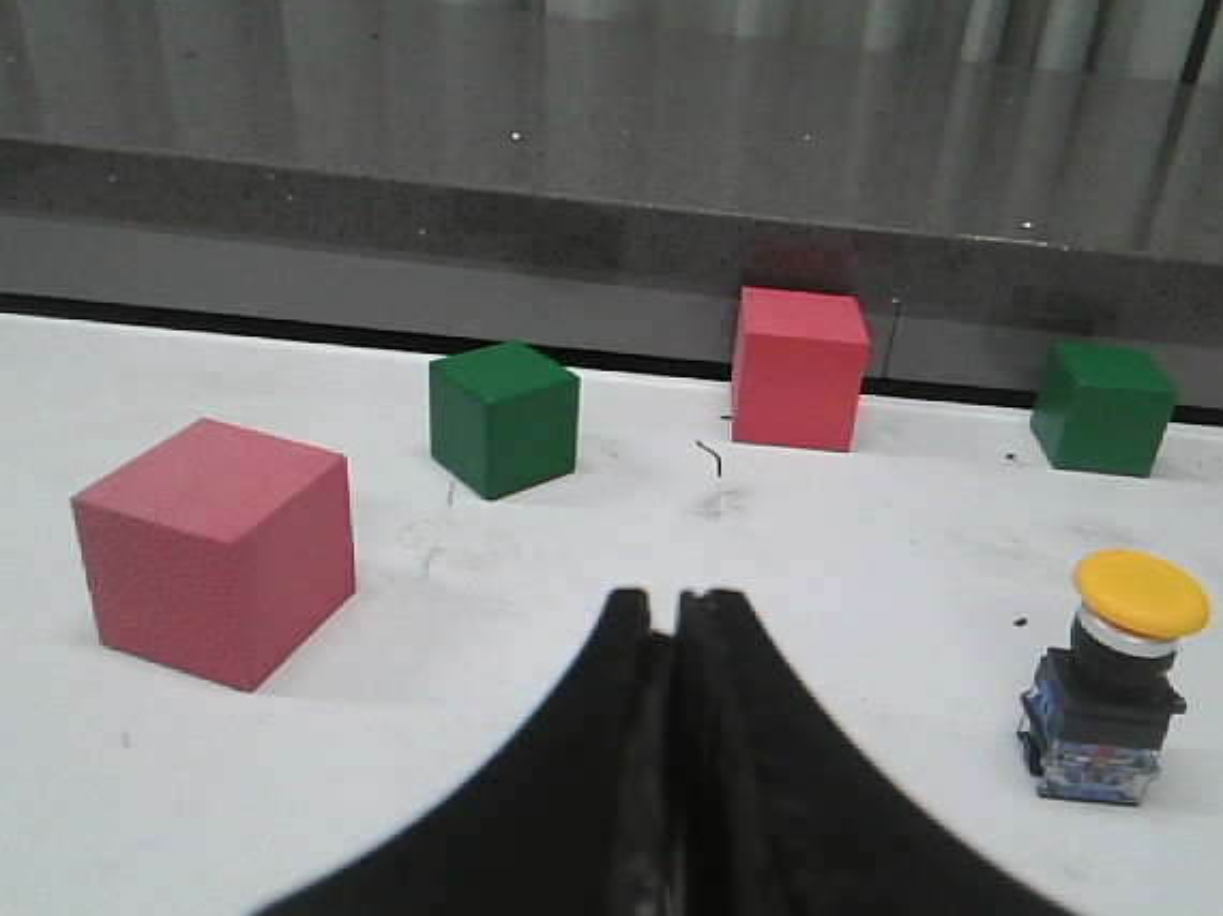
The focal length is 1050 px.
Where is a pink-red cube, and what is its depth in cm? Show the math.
Pixel: (217, 539)
Edges: (74, 514), (352, 587)
Size in pixels = sqrt((352 - 74)^2 + (587 - 514)^2) = 287 px
Real size: about 9.3 cm
Distance = focal length * real size / size in pixels = 1050 * 9.3 / 287 = 34.0 cm
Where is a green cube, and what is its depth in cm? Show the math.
Pixel: (503, 404)
Edges: (504, 344), (504, 494)
Size in pixels = 494 - 344 = 150 px
Real size: about 6.8 cm
Distance = focal length * real size / size in pixels = 1050 * 6.8 / 150 = 47.6 cm
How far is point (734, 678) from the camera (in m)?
0.098
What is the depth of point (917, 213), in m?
0.568
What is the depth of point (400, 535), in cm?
42.6
